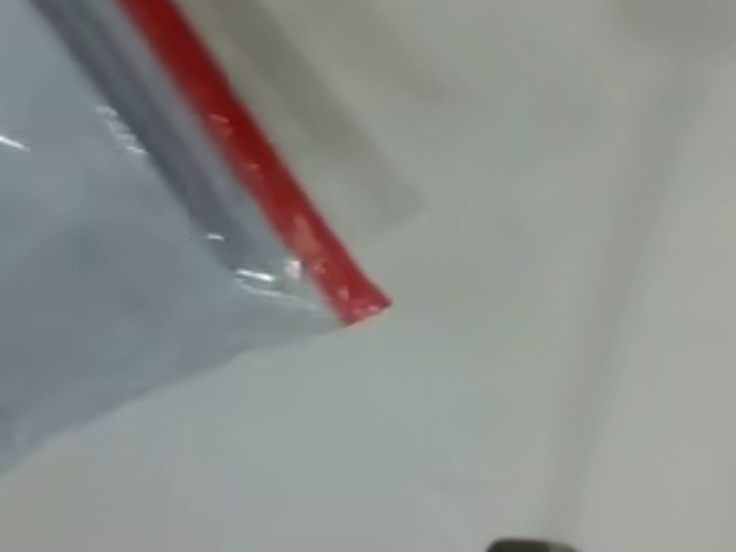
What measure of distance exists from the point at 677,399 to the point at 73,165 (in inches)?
5.55

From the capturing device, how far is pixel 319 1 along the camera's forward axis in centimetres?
30.1

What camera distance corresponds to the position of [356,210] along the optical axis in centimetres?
32.5

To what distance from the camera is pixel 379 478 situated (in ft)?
1.185

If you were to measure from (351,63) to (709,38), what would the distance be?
69 mm

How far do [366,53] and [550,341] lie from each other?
77 millimetres

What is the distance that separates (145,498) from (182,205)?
8.6 centimetres

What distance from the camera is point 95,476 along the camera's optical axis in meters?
0.372

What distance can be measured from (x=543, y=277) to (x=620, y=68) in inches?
1.97

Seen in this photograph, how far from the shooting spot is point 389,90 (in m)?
0.309

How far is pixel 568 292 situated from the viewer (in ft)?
1.079

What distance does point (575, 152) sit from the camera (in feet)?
1.023

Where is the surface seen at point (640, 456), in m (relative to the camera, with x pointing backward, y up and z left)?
(-0.349, -0.040, -0.060)

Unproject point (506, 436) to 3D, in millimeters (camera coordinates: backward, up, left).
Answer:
(-351, -36, -31)

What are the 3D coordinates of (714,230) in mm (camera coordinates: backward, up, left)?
(-317, 10, -70)

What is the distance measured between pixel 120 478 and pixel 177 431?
22 mm

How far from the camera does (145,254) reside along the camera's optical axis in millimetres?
335

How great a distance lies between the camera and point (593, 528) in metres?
0.360
